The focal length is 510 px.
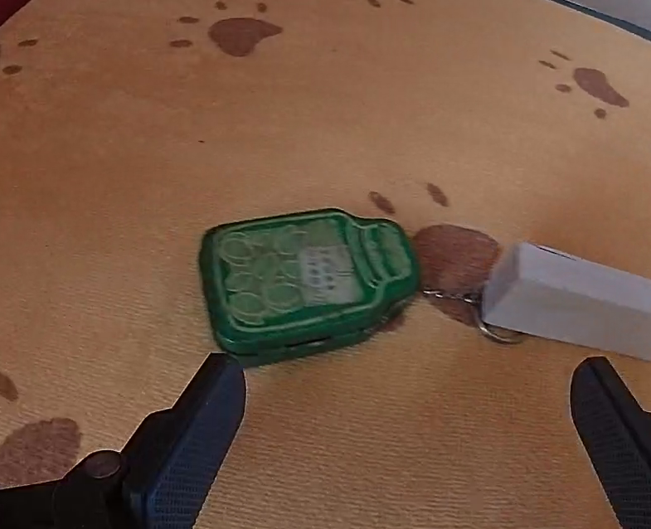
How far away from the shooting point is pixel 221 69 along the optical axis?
0.23 m

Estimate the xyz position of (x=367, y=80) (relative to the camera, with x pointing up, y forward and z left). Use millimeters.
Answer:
(91, 241, -19)

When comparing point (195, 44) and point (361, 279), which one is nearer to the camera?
point (361, 279)

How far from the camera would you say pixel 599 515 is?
0.13 meters

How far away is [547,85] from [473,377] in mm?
196

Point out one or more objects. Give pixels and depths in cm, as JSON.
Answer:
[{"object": "white rectangular block", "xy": [602, 301], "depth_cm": 14.2}, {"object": "green bottle-shaped keychain toy", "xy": [309, 280], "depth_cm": 14.8}]

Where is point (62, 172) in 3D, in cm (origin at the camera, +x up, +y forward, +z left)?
(3.4, 18.5, 10.7)

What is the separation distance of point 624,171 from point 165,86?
9.19 inches

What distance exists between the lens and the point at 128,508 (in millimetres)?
71

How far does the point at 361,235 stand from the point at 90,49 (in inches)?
7.46

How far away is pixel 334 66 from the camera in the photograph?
0.803ft

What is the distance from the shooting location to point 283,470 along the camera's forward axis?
13.3cm

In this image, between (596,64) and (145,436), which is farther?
(596,64)

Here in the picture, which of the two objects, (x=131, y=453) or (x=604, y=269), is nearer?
(x=131, y=453)

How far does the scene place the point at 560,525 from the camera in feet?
0.42

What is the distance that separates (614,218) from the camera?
207mm

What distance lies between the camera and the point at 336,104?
0.743ft

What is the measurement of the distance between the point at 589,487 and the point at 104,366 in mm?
154
